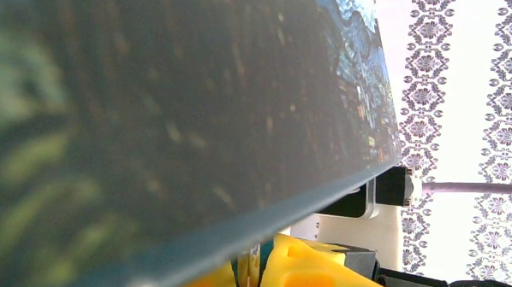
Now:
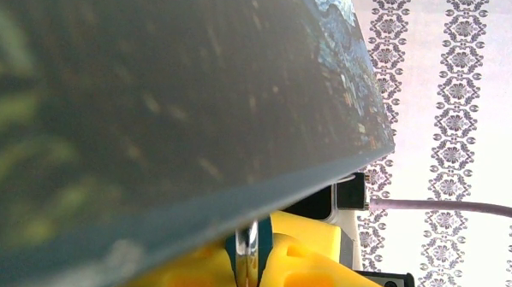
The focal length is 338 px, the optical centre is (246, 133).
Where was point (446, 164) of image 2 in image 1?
[500, 146]
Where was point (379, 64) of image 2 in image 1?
[423, 40]
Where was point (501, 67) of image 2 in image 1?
out of view
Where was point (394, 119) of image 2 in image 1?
[440, 99]
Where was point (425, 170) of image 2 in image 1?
[475, 153]
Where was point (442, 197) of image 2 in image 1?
[494, 182]
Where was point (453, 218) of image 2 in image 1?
[506, 203]
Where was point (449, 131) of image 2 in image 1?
[503, 111]
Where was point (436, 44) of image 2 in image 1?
[490, 15]
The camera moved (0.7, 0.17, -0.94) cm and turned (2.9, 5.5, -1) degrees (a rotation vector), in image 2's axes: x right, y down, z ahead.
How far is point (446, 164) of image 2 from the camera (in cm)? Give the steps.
In image 1: (500, 146)
Lens distortion: small
Corrected for the turn = (500, 146) rotated by (-2.9, -5.5, 1) degrees = (453, 166)
Disparity in x = 453 - 446 = 7 px, too small to triangulate
Estimated depth ~ 61.3 cm
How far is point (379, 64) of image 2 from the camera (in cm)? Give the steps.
In image 1: (423, 40)
Lens distortion: small
Corrected for the turn = (423, 40) rotated by (-2.9, -5.5, 1) degrees = (383, 64)
Disparity in x = 383 - 379 = 4 px, too small to triangulate
Estimated depth ~ 65.7 cm
